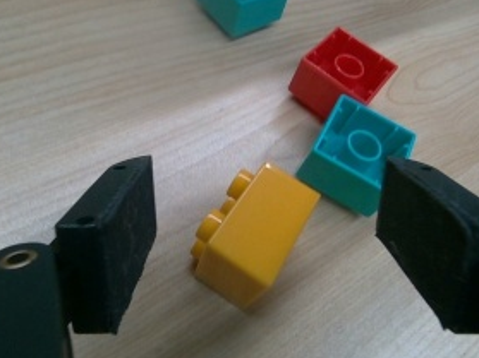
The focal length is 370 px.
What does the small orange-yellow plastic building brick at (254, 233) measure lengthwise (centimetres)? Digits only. 4.1
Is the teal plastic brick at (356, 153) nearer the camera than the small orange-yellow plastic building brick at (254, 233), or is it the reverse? small orange-yellow plastic building brick
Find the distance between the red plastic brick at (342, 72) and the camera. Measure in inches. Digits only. 5.9
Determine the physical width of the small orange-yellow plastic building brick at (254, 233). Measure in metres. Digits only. 0.022
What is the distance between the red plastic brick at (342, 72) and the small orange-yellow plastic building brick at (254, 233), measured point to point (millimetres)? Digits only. 85
